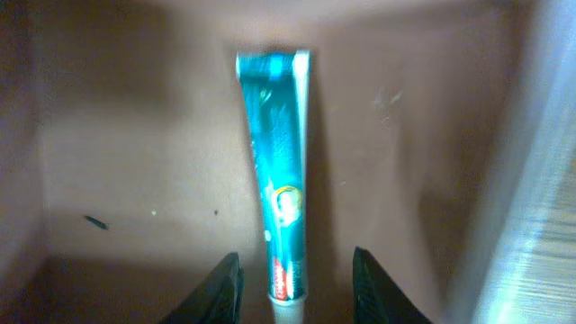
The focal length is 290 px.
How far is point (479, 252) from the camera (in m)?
0.170
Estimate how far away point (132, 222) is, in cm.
17.2
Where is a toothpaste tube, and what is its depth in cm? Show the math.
Pixel: (273, 73)
Edges: (273, 53), (273, 301)
Span in the image = 301 - 53 = 248 px
Physical span: about 12.9 cm
Distance = focal length * physical span / span in the image = 290 * 12.9 / 248 = 15.1 cm
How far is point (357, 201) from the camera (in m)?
0.165
